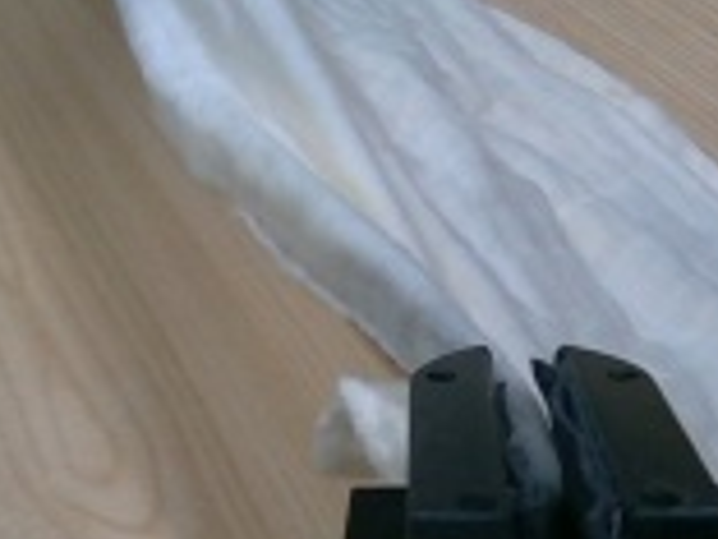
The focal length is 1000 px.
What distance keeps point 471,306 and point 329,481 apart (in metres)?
0.06

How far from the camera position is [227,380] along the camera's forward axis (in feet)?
0.66

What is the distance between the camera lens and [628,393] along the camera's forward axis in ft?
0.29

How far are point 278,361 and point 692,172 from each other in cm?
9.5

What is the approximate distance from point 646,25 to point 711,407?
0.439ft

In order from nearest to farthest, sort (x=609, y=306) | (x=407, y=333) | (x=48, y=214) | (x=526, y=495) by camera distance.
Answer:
(x=526, y=495)
(x=407, y=333)
(x=609, y=306)
(x=48, y=214)

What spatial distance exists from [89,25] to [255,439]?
0.445 feet

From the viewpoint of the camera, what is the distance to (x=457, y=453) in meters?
0.08

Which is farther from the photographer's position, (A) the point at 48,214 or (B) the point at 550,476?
(A) the point at 48,214

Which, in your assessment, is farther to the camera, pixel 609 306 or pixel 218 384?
pixel 218 384

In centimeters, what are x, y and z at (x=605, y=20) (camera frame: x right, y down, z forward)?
(6.3, -6.3, 25.6)

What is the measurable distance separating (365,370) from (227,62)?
0.06 metres

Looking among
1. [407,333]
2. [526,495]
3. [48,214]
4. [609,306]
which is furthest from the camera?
[48,214]

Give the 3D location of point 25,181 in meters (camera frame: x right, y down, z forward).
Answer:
(-0.076, -0.020, 0.241)

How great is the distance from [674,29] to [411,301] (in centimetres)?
14.7

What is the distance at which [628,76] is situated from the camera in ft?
0.80

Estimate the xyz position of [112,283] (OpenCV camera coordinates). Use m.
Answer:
(-0.052, 0.003, 0.219)

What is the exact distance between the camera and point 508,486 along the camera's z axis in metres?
0.08

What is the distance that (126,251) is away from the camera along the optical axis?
0.22 m

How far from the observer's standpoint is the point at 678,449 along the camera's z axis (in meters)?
0.08

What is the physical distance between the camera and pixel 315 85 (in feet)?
0.57

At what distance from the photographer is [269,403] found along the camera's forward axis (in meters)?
0.20

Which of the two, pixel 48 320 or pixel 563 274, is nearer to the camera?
pixel 563 274
